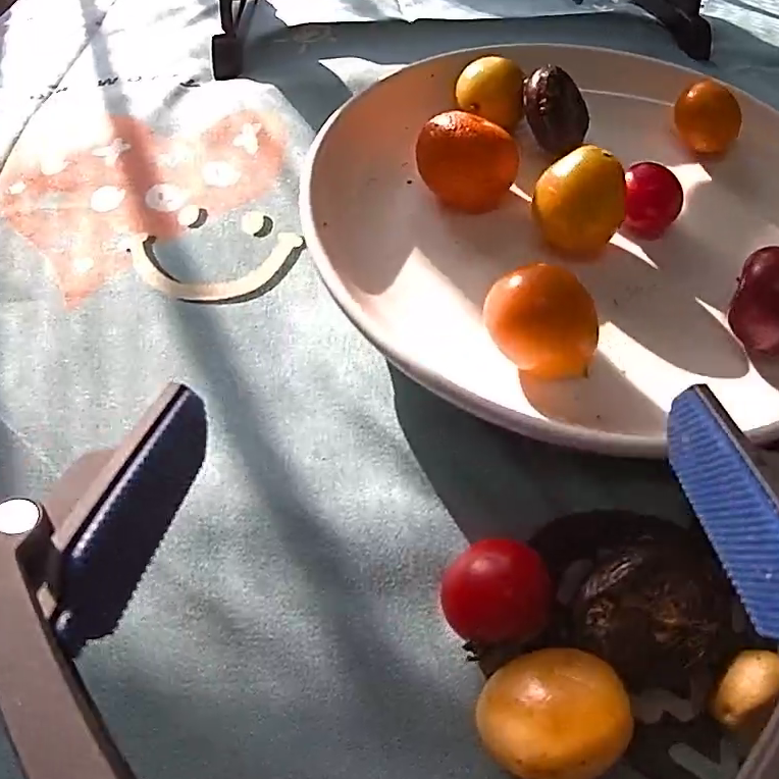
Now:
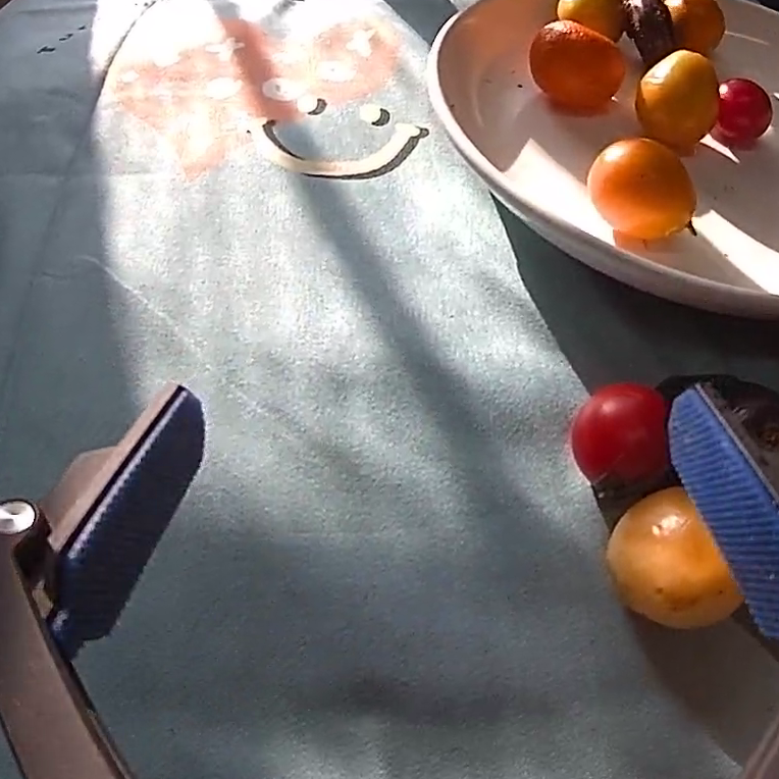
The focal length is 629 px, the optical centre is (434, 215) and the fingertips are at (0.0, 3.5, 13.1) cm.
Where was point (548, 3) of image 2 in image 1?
[444, 83]
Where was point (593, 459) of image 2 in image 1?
[462, 620]
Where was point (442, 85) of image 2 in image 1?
[313, 199]
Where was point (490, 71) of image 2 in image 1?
[377, 168]
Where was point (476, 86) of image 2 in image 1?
[358, 189]
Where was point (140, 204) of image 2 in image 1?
[24, 336]
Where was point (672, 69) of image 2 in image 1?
[571, 170]
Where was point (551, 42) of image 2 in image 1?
[435, 140]
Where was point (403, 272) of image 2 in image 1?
[276, 410]
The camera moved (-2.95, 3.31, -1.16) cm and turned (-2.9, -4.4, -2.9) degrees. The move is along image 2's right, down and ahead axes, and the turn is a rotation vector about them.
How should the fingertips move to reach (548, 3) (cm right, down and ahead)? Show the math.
In image 1: (444, 83)
Lens distortion: too large to triangulate
Depth by eye: about 33.3 cm
Right of the camera: about 6.3 cm
Down from the camera: about -11.9 cm
From the fingertips = (right, down, depth) - fingertips = (6.3, -11.9, 33.3) - (0.0, 3.5, 13.1) = (6.3, -15.4, 20.2) cm
Is that point where the fingertips would close? no
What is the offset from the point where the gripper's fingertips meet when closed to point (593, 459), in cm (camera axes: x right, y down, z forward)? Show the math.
In image 1: (462, 620)
Lens distortion: too large to triangulate
Depth by eye: about 15.0 cm
Right of the camera: about 4.1 cm
Down from the camera: about 6.3 cm
From the fingertips = (right, down, depth) - fingertips = (4.1, 6.3, 15.0) - (0.0, 3.5, 13.1) = (4.1, 2.8, 1.9) cm
Is that point where the fingertips would close? no
